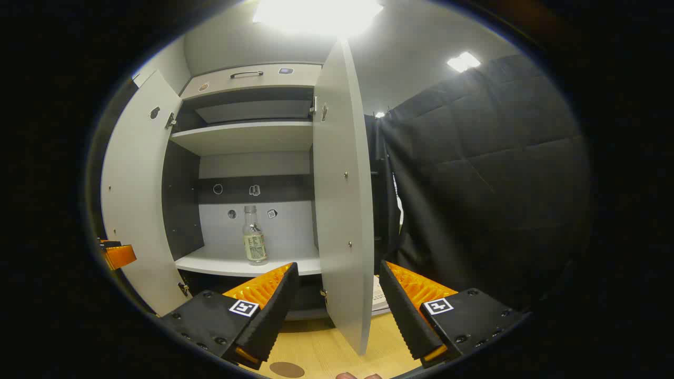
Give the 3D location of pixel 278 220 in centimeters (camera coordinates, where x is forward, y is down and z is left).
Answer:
(56.8, 11.3, 21.9)

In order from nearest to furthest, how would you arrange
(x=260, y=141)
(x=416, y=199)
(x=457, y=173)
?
(x=260, y=141)
(x=457, y=173)
(x=416, y=199)

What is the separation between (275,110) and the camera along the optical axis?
500 mm

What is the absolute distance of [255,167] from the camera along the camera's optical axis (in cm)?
56.2

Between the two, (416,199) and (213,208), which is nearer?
(213,208)

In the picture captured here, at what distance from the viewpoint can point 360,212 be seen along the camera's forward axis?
0.164 metres

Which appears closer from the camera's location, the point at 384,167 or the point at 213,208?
the point at 213,208

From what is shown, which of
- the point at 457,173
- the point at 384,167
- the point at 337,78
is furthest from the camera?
the point at 384,167

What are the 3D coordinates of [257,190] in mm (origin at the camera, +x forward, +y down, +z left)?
(558, -12, 296)

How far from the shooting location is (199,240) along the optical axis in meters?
0.454

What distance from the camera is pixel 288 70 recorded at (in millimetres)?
372

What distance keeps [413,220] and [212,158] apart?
3.753 ft

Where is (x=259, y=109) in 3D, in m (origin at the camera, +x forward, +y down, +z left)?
(0.478, -0.341, 0.283)

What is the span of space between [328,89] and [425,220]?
0.906 m

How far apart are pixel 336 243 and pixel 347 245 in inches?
2.11

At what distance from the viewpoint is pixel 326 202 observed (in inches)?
11.84

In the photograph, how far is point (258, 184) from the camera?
0.561 meters

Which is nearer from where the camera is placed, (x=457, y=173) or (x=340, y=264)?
(x=340, y=264)

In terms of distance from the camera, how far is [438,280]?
690 millimetres

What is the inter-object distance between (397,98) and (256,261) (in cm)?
168.3

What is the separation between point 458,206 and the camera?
66.8 cm

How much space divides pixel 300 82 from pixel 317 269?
0.596 meters

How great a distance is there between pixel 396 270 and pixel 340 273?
0.150 m
